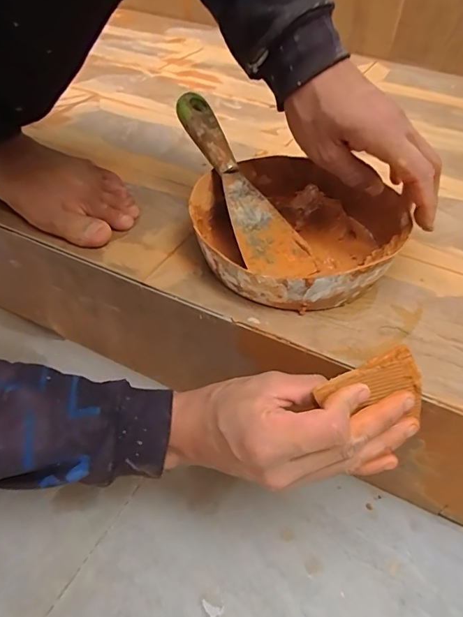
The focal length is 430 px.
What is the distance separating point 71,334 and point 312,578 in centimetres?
35.7

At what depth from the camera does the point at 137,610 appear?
326 mm

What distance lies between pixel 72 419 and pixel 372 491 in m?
0.279

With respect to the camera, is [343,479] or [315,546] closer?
[315,546]

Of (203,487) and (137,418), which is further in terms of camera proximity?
(203,487)

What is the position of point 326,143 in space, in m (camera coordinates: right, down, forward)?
(0.073, -0.125, 0.327)

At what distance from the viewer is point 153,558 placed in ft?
1.154

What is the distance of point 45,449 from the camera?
277 mm

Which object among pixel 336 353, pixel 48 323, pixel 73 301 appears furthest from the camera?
pixel 48 323

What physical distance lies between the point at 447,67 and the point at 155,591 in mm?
935

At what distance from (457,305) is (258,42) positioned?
25.8 cm

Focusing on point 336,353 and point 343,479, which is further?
point 343,479

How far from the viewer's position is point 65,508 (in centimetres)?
37.5

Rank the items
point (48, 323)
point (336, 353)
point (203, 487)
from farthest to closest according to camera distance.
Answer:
point (48, 323)
point (203, 487)
point (336, 353)

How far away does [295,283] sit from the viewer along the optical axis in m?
0.313

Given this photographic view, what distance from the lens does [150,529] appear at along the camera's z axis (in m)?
0.367

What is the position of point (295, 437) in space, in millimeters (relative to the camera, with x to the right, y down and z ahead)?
(37, 75, 241)

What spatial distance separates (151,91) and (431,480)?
2.125 ft

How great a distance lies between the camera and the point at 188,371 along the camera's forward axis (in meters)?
0.401

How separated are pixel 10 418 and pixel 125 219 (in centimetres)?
21.3

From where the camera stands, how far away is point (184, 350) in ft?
1.280

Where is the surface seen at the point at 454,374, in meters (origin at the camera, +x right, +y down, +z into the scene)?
(0.163, 0.048, 0.302)

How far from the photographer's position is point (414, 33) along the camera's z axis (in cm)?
80.1
